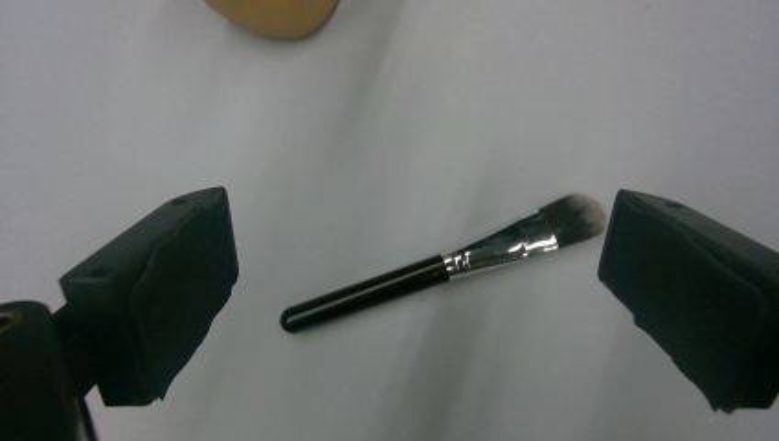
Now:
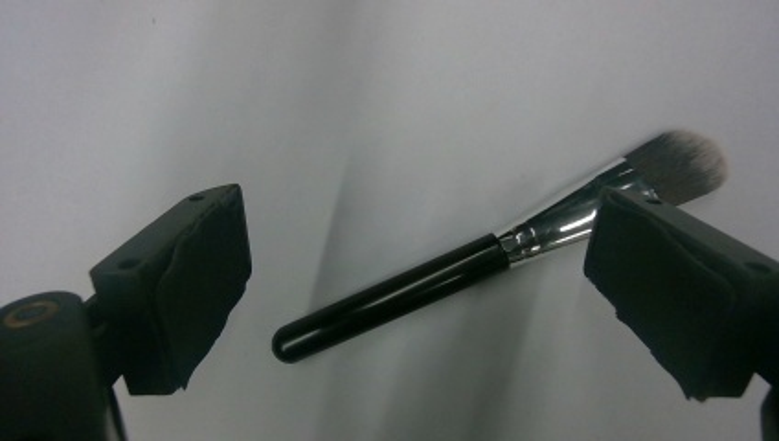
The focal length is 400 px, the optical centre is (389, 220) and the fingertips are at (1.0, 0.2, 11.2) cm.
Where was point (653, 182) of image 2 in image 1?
[555, 228]
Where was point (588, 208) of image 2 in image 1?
[509, 243]
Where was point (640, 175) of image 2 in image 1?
[545, 222]
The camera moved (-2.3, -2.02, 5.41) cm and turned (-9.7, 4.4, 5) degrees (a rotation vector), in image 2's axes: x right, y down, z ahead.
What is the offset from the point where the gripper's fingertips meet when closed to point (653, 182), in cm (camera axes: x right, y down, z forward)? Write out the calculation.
Same point in image 1: (555, 228)
Lens distortion: small
Corrected for the turn = (555, 228) rotated by (9.7, -4.4, -5) degrees = (519, 148)
Disparity in x = 519 − 653 = -134 px
Pixels from centre = 519 − 389 = 130 px
Depth = (focal length × move right − pixels from centre × move ahead) / disparity = (400 × (-2.3) − 130 × 5.41) / (-134) = (-920 − 703.3) / (-134) = -1623.3 / (-134) = 12.1 cm
Right of the camera = (x − centre x) × depth / focal length = (653 − 389) × 12.1 / 400 = 8.0 cm
Down from the camera = (y − centre y) × depth / focal length = (182 − 220) × 12.1 / 400 = -1.1 cm
From the fingertips = (right, down, depth) − fingertips = (8.0, -1.1, 12.1) − (1.0, 0.2, 11.2) = (7.0, -1.3, 0.9) cm
Between the fingers? no
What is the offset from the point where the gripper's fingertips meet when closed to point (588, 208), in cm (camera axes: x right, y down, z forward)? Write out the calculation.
Same point in image 1: (509, 243)
Lens distortion: small
Corrected for the turn = (509, 243) rotated by (9.7, -4.4, -5) degrees = (475, 166)
Disparity in x = 475 − 588 = -113 px
Pixels from centre = 475 − 389 = 86 px
Depth = (focal length × move right − pixels from centre × move ahead) / disparity = (400 × (-2.3) − 86 × 5.41) / (-113) = (-920 − 465.26) / (-113) = -1385.26 / (-113) = 12.3 cm
Right of the camera = (x − centre x) × depth / focal length = (588 − 389) × 12.3 / 400 = 6.1 cm
Down from the camera = (y − centre y) × depth / focal length = (208 − 220) × 12.3 / 400 = -0.4 cm
From the fingertips = (right, down, depth) − fingertips = (6.1, -0.4, 12.3) − (1.0, 0.2, 11.2) = (5.1, -0.6, 1.1) cm
Between the fingers? no
